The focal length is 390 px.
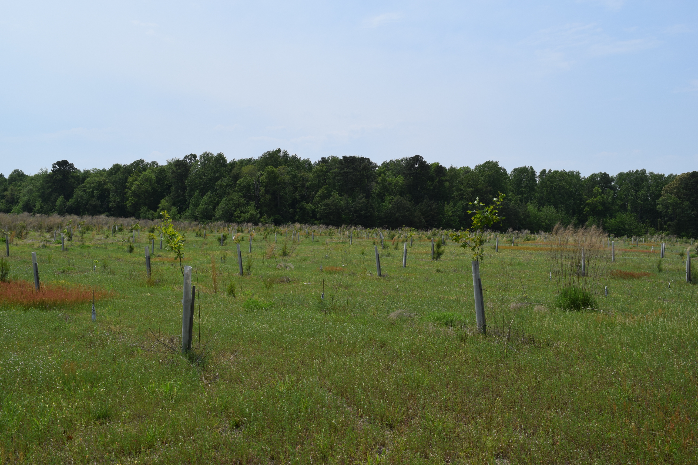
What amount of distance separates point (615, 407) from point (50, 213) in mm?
98482

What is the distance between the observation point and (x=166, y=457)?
12.4ft

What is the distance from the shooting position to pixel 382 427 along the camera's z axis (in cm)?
441

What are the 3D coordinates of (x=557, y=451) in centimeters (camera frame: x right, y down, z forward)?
(208, 219, 386)

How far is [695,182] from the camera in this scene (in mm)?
72500

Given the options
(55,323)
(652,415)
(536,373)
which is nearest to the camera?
(652,415)

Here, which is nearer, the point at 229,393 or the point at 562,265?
the point at 229,393

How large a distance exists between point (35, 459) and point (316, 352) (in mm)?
3806

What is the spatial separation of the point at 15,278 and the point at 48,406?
11875mm

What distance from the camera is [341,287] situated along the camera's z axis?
45.1 feet

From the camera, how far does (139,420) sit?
14.6 ft

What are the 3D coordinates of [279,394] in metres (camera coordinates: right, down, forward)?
(-0.90, 2.09, 4.98)

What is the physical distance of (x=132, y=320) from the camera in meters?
8.90

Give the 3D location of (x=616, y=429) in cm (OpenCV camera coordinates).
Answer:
(285, 210, 412)

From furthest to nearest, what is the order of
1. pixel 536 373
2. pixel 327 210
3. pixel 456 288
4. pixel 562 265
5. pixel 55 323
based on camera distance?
pixel 327 210 > pixel 456 288 > pixel 562 265 > pixel 55 323 > pixel 536 373

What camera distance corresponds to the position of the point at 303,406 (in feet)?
15.4

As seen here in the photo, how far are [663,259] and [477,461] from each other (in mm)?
31468

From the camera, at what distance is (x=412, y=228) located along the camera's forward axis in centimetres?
7394

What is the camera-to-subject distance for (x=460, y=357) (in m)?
6.25

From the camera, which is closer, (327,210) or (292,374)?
(292,374)

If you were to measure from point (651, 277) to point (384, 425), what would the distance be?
1881cm

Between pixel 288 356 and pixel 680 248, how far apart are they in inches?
1925

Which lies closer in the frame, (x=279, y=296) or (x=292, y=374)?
(x=292, y=374)
